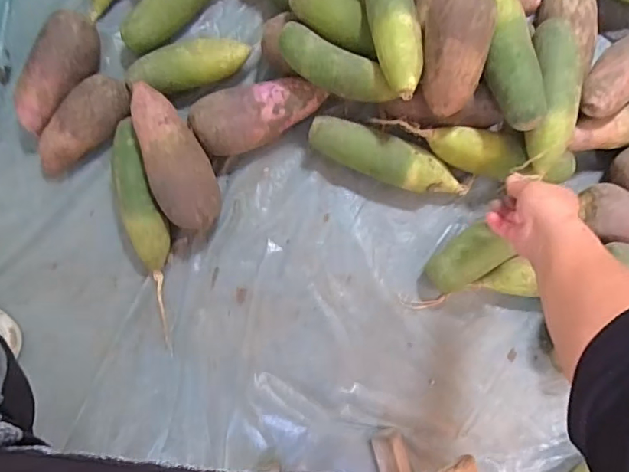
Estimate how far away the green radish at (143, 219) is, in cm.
62.4
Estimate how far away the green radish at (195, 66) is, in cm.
63.5
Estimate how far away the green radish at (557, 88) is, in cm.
58.3
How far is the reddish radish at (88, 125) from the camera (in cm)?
62.2
